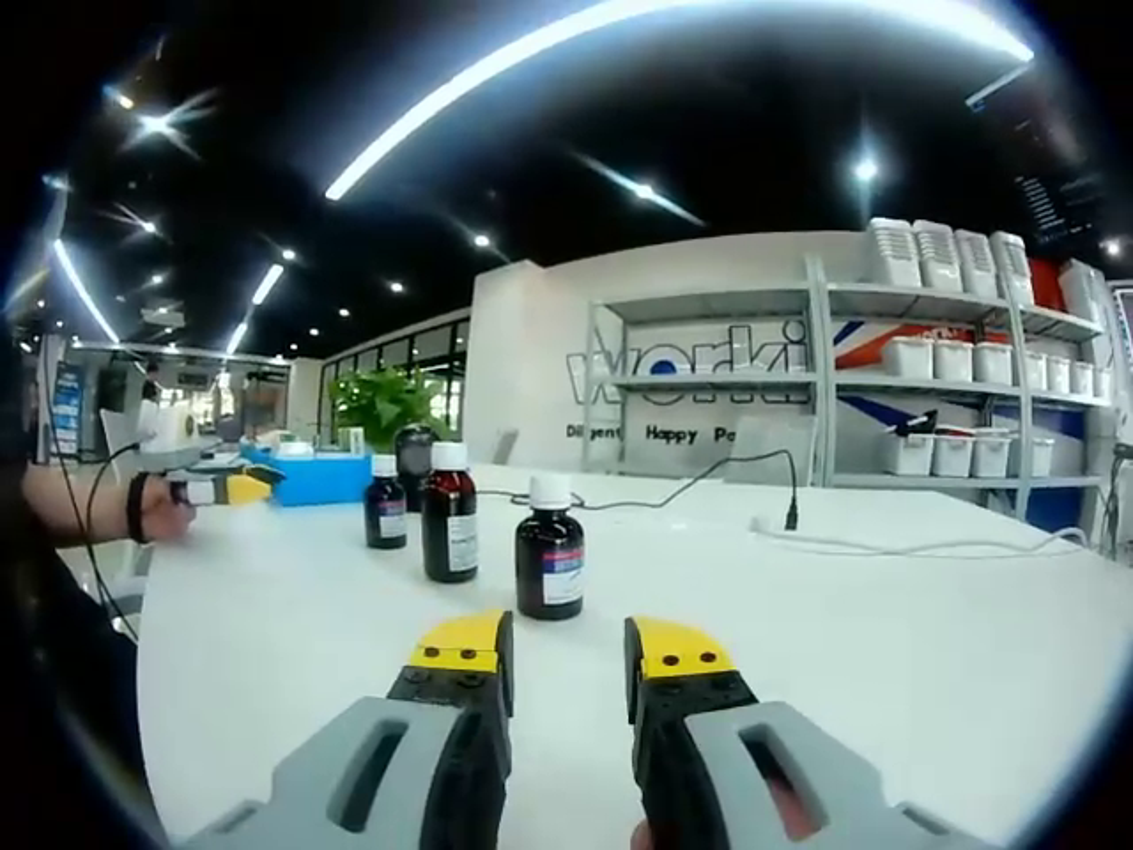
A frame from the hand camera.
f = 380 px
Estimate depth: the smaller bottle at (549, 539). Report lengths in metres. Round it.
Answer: ~0.23 metres.
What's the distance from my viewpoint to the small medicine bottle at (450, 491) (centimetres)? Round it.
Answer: ~28 centimetres.
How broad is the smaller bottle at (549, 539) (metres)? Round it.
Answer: ~0.04 metres.
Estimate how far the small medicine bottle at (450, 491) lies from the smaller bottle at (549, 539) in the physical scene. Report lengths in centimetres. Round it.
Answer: ~10 centimetres.
